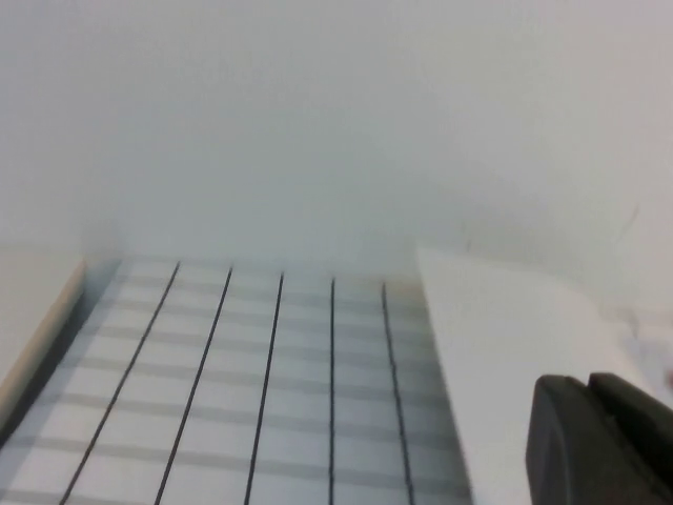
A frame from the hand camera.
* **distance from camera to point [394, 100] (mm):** 557
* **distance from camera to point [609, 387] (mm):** 103
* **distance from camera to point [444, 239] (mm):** 625
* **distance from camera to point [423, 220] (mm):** 616
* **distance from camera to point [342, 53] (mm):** 537
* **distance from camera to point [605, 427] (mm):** 91
